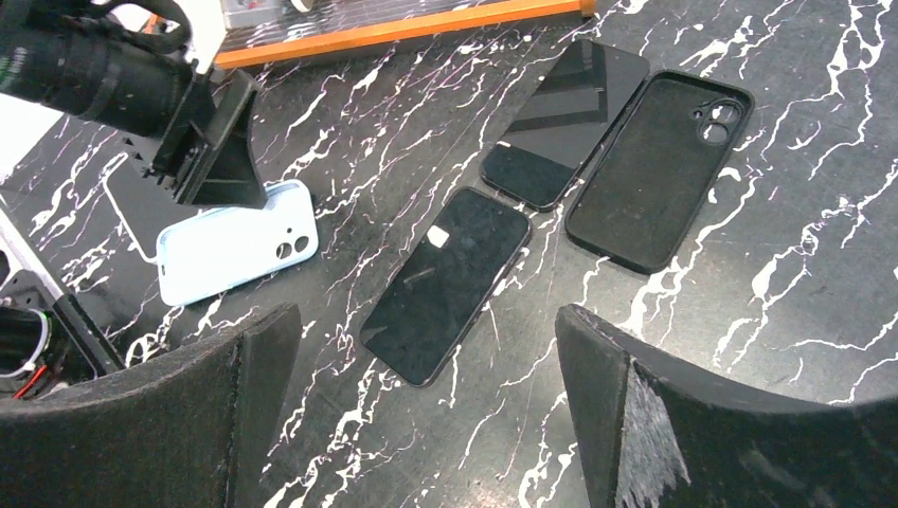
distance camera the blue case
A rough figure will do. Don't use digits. Four hundred twenty millimetres.
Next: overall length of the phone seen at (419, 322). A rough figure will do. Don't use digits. One hundred forty-seven millimetres.
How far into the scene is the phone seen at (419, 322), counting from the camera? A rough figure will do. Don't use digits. Three hundred thirty-six millimetres.
